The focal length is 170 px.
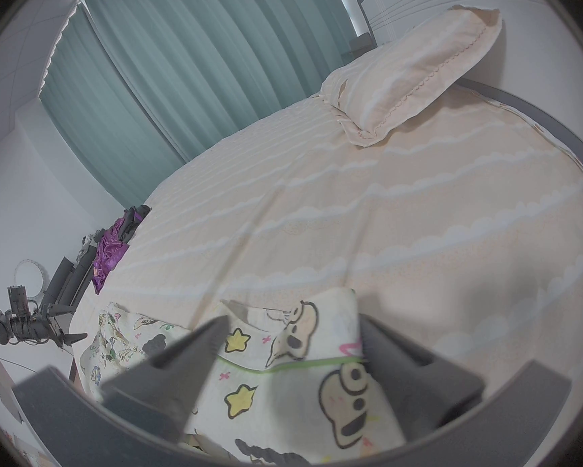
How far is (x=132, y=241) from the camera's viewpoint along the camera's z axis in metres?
0.555

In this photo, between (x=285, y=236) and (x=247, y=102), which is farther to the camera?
(x=247, y=102)

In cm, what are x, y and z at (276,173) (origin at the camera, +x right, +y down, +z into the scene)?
(-2.6, -11.0, 30.6)

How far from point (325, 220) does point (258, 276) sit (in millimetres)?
90

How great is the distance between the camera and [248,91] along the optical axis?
1.047m

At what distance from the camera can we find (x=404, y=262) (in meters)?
0.123

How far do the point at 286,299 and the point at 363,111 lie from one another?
1.053ft

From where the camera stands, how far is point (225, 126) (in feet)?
4.075

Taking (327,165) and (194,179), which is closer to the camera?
(327,165)

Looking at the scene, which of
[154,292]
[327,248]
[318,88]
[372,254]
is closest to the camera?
[372,254]

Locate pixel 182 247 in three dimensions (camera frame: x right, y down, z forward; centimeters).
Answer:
(-20.4, 2.7, 29.1)

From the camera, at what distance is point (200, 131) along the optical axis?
1261mm

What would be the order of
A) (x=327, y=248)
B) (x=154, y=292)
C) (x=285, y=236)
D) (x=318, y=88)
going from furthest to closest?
(x=318, y=88) > (x=154, y=292) > (x=285, y=236) > (x=327, y=248)

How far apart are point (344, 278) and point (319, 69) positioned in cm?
148.0

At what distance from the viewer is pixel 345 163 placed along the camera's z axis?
235 millimetres

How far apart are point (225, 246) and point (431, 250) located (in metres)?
0.228

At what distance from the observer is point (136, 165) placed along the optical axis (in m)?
1.427

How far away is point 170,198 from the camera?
0.644m

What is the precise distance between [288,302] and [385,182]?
0.167 m

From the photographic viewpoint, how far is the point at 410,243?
129mm

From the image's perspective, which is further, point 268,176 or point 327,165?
point 268,176

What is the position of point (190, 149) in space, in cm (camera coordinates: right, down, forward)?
(-94.4, -77.8, 137.5)

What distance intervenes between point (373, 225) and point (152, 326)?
0.985ft
